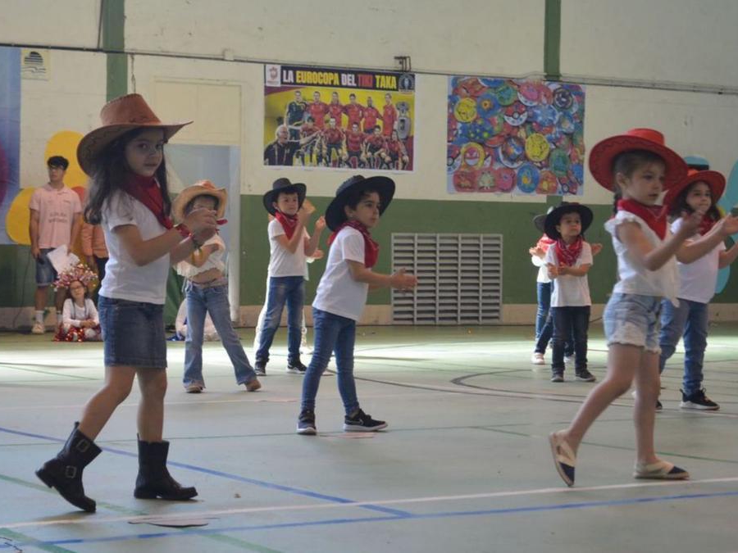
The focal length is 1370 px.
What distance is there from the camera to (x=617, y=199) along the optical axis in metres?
7.32

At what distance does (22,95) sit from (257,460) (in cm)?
1293

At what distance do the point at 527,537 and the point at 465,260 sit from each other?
55.5 ft

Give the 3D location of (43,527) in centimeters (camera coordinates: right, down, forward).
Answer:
(-127, 98, 533)

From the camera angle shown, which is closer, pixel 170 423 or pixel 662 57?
pixel 170 423

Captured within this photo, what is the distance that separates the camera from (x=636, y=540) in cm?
515

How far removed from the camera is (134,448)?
7559 mm

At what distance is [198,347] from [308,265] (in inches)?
394

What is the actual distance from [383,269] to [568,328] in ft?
28.9

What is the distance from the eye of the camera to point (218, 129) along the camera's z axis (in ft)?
65.7

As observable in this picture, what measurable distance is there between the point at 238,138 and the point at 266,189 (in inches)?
35.1

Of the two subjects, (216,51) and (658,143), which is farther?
(216,51)

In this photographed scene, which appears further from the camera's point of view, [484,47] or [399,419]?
[484,47]

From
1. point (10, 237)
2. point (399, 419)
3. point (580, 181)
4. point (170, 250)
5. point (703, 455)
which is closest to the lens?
point (170, 250)

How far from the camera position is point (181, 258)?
5.92 m

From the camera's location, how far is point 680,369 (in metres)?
13.8

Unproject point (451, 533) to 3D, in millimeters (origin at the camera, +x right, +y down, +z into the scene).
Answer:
(315, 985, 5235)

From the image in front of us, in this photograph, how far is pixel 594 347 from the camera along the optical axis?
17.1m

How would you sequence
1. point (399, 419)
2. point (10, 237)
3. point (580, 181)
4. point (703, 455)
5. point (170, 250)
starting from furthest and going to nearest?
point (580, 181), point (10, 237), point (399, 419), point (703, 455), point (170, 250)

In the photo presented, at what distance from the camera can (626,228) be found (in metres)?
6.53

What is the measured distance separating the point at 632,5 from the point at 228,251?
8217mm

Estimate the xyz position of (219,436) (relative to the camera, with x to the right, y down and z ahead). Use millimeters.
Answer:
(-891, 952, 8131)

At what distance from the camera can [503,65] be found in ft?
72.2
